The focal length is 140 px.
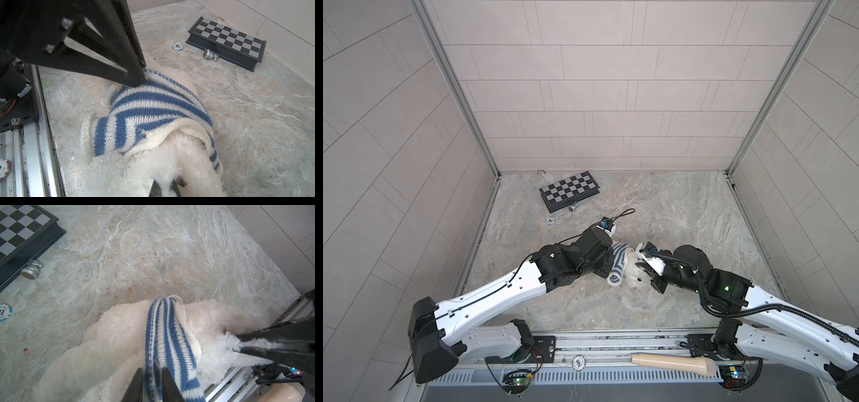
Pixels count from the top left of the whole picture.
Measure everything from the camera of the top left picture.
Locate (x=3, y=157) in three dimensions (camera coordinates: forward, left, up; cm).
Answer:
(26.2, 29.4, -10.5)

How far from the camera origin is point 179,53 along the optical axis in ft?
1.545

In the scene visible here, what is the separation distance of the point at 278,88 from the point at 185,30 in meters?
0.369

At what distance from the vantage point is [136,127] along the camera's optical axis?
0.113 metres

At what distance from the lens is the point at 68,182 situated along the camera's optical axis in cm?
24.8

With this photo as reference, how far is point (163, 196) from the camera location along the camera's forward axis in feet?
0.223

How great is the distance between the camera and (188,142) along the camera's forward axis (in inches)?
4.49

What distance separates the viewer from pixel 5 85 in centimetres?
29.9

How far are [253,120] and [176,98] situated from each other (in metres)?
0.316

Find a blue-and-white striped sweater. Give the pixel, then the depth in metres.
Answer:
[152, 106], 0.119 metres

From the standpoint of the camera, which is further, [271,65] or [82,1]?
[271,65]

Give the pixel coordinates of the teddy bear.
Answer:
[197,164]

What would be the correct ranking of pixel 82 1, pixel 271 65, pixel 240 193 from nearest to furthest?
pixel 82 1, pixel 240 193, pixel 271 65

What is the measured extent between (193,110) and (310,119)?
0.441 m

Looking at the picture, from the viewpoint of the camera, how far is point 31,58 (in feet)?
0.269

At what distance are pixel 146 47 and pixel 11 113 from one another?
379mm

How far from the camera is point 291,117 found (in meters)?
0.351

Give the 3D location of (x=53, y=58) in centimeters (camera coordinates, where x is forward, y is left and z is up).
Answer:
(8.7, 6.4, 2.3)

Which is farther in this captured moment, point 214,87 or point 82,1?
point 214,87
